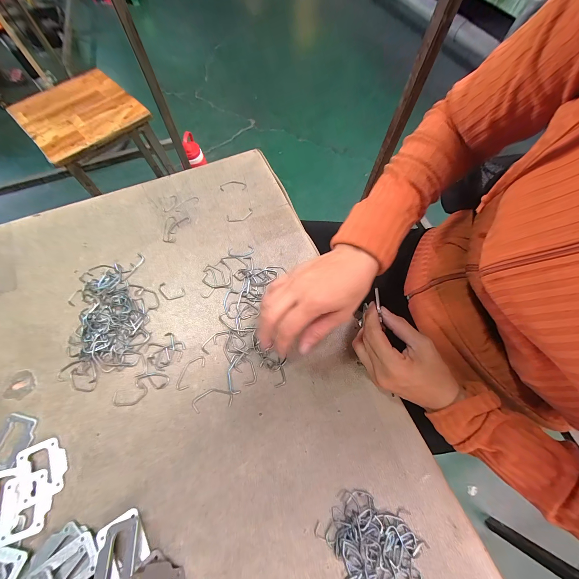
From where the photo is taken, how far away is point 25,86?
5.197 feet

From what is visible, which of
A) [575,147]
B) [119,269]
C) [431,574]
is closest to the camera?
[575,147]

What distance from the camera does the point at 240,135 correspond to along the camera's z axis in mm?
1633

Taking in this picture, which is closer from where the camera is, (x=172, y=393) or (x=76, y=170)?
(x=172, y=393)

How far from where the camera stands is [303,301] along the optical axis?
0.229 m

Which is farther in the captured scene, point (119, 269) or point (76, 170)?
point (76, 170)

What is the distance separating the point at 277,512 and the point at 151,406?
0.174m

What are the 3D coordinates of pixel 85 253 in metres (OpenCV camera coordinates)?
(-0.288, -0.050, 0.350)

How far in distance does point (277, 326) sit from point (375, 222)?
142 mm

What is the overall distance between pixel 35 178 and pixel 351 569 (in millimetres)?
1483

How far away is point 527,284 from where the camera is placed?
0.183 metres

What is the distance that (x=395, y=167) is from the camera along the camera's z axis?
27.7 centimetres

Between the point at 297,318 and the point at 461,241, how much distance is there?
24.5cm

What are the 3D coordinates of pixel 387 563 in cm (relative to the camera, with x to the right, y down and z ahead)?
(9.0, 25.2, 22.8)

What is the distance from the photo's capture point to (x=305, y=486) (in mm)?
255

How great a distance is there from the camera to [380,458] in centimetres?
26.3

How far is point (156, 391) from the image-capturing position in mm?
286

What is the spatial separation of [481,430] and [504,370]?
0.081 m

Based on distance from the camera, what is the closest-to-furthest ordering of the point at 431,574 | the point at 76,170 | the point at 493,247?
the point at 493,247, the point at 431,574, the point at 76,170

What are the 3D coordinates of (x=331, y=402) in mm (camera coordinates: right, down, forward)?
(49, 130, 285)

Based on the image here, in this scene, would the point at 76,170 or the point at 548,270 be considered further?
the point at 76,170

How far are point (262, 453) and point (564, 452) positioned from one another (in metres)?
0.275

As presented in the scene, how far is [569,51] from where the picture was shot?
0.560 feet
